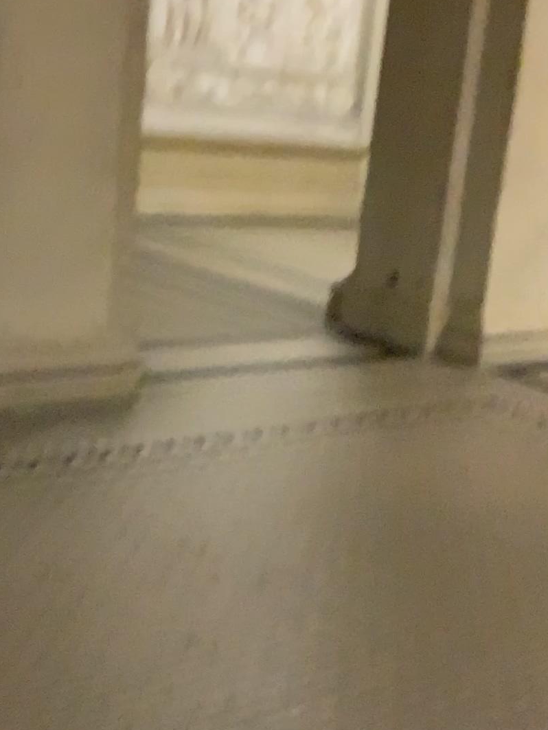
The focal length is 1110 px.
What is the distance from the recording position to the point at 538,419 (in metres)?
4.50

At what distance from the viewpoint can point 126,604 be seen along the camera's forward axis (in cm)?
255

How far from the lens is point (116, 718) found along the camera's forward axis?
82.3 inches

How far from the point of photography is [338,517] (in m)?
3.23

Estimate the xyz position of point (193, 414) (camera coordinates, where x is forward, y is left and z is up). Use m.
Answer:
(4.09, 0.30, -0.18)

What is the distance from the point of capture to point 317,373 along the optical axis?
485 cm

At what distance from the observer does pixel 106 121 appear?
386cm

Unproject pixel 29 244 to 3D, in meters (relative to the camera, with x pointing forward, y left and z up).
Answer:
(3.78, 0.84, 0.41)

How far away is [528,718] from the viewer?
2253mm

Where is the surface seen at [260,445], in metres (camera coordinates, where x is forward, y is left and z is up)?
(3.82, 0.05, -0.28)

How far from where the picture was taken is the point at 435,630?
2.59 meters

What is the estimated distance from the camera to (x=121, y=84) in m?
3.88
